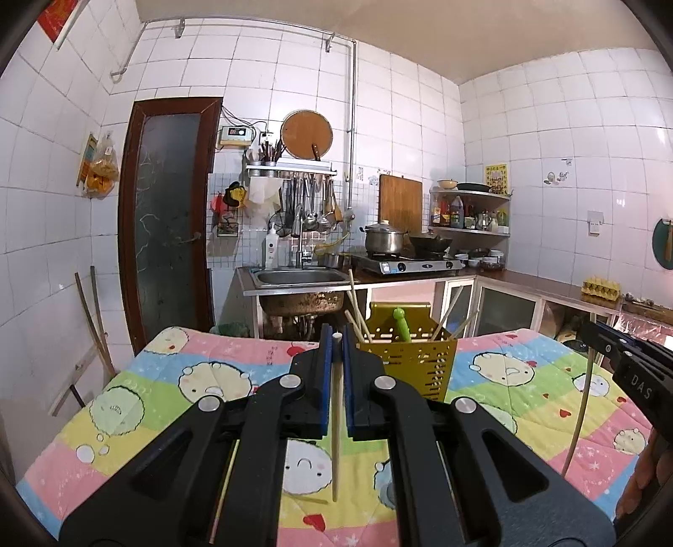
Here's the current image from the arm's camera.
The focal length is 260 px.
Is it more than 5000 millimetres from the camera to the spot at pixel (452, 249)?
Nope.
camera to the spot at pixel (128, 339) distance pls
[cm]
Approximately 129.9 centimetres.
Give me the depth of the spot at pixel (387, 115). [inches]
Approximately 72.0 inches.
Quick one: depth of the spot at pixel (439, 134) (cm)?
Approximately 208.4 centimetres.
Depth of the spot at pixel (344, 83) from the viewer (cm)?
Approximately 163.6 centimetres.
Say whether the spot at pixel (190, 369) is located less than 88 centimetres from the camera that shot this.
Yep.
